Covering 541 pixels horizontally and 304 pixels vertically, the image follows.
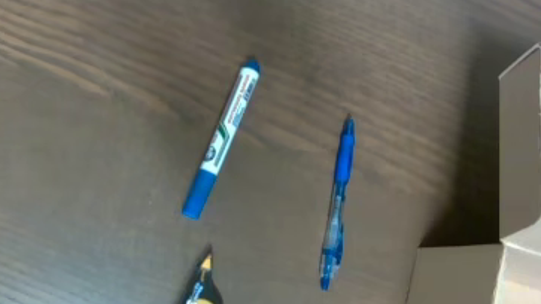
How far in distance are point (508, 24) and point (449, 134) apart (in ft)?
0.421

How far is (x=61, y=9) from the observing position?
15.28 inches

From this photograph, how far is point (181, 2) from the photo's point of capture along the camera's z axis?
1.364 ft

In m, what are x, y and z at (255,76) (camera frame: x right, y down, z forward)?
(-0.014, -0.062, 0.406)

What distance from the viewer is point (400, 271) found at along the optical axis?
0.415m

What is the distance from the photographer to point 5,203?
1.134ft

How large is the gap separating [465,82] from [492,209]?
115 mm

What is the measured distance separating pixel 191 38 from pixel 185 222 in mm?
156

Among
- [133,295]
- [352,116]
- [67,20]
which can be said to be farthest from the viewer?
[352,116]

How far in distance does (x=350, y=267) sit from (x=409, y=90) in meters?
0.165

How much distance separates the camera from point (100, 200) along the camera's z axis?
0.365m

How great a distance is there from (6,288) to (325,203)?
0.260 metres

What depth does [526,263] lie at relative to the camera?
359 millimetres

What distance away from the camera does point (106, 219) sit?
0.363 m

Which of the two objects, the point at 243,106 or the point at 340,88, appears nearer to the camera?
the point at 243,106

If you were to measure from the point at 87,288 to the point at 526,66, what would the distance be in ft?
1.177

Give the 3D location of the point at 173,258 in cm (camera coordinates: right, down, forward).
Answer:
(-7.6, 8.4, 37.0)

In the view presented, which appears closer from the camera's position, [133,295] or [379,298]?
[133,295]

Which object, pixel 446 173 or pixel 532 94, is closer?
pixel 532 94

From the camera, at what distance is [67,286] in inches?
13.60

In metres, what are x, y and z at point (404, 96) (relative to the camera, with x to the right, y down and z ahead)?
(0.115, -0.048, 0.450)

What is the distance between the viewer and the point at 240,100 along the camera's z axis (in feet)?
1.306

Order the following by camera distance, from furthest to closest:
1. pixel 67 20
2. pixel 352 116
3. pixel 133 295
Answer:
pixel 352 116, pixel 67 20, pixel 133 295
